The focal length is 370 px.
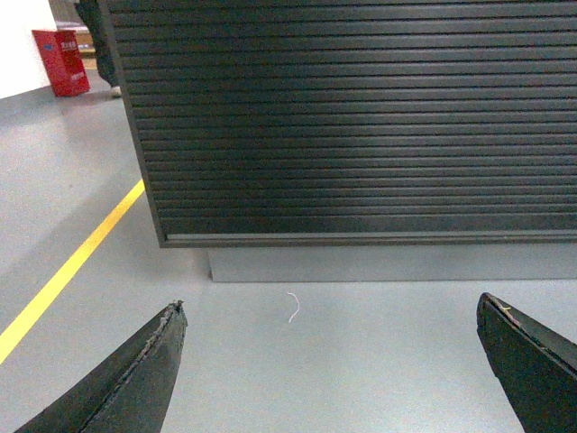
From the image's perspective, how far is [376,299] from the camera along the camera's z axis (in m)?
0.914

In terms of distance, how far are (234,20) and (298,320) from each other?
25.16 inches

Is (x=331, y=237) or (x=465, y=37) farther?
(x=331, y=237)

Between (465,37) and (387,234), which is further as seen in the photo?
(387,234)

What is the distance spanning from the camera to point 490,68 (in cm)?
67.4

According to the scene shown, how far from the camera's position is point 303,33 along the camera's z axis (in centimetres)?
65.0

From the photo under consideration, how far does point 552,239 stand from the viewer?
0.839 m

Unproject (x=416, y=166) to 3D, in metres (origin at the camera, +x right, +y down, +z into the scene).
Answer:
(0.254, -0.122, 0.772)

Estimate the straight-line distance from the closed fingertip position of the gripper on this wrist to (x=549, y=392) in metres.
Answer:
0.053

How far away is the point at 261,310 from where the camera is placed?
88.4cm

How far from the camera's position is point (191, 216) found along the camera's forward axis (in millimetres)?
844

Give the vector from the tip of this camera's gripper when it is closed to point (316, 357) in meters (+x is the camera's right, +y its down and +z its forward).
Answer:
(0.034, 0.263, 0.666)

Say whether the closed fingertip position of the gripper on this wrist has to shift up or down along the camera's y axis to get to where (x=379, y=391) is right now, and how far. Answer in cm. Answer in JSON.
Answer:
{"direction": "down", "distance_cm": 30.4}

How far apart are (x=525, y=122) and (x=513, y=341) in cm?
79.2

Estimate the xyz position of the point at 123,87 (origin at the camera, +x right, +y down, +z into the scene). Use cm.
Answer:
(-33.1, -26.0, 68.5)

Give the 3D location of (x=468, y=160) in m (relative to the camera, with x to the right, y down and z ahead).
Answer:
(0.362, -0.134, 0.763)

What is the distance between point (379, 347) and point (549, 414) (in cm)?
75.5

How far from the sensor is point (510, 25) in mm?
640

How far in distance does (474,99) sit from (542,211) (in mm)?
325

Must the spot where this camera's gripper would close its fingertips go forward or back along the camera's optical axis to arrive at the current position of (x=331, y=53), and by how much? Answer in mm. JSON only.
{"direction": "forward", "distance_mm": 565}

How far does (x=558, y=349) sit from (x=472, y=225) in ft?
2.749

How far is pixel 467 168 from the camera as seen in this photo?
2.534ft

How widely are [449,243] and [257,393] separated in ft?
1.779

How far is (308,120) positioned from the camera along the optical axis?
2.382ft
